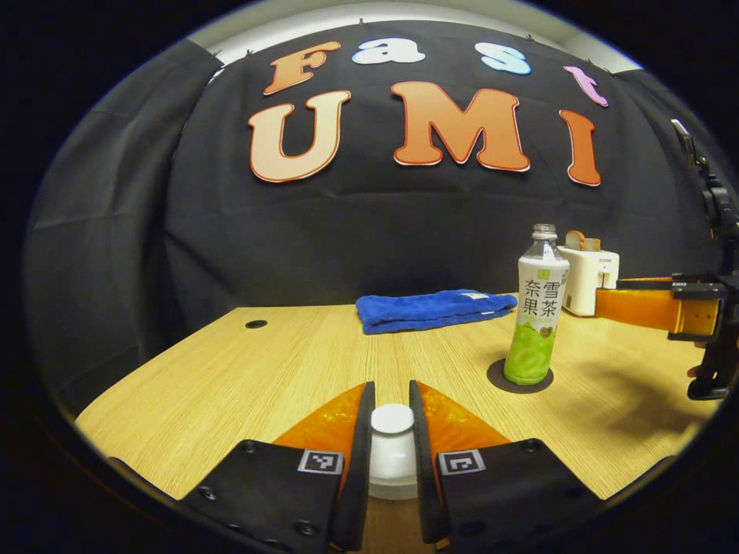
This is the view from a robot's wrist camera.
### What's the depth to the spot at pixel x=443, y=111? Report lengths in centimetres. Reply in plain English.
The depth is 56 centimeters.

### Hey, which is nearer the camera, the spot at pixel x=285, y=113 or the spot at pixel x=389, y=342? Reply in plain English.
Pretty sure it's the spot at pixel x=389, y=342.

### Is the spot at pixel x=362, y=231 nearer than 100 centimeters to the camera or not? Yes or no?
Yes.

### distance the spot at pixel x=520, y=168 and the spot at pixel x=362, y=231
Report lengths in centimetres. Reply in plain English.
Roughly 52 centimeters in a straight line.

